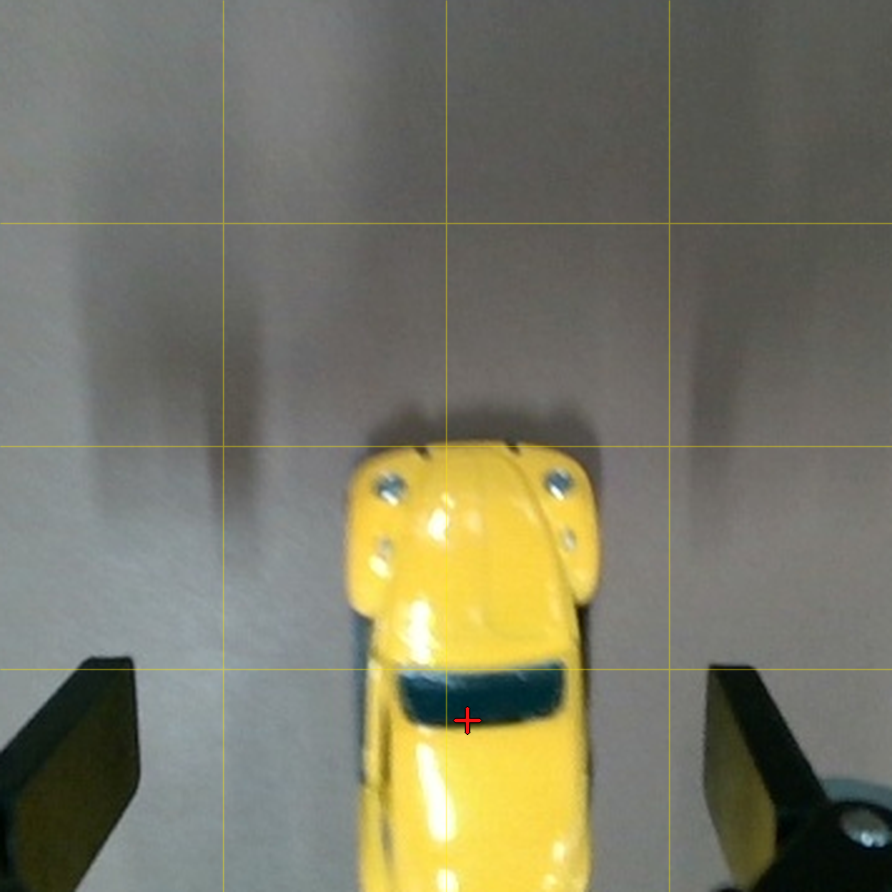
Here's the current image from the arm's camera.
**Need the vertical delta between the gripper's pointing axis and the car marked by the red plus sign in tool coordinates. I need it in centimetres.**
About 1 cm down.

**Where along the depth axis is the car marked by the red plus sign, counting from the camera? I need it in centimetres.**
It's 17 cm away.

